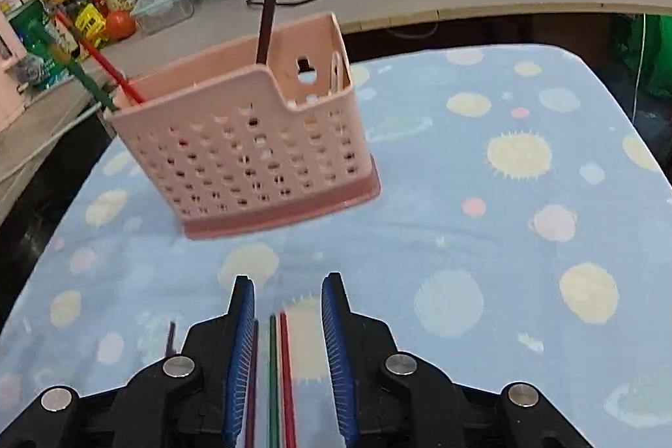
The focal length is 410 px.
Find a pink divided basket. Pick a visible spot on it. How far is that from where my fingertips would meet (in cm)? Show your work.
Where the fingertips would meet: at (289, 301), depth ≈ 12.9 cm
Pink divided basket: at (242, 144), depth ≈ 29.3 cm
Ahead = object depth - fingertip depth = 29.3 - 12.9 = 16.4 cm
Right of the fingertips ≈ -3.3 cm
Down from the fingertips ≈ -7.0 cm
Distance = √(ahead² + right² + down²) = √(16.4² + (-3.3)² + (-7.0)²) = 18.1 cm
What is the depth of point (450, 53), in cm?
46.7
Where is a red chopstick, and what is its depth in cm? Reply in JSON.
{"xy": [285, 359], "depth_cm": 25.7}
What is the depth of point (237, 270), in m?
0.326
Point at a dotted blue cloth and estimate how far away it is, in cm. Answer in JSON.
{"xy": [524, 244], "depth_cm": 25.4}
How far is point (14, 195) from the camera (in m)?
0.452
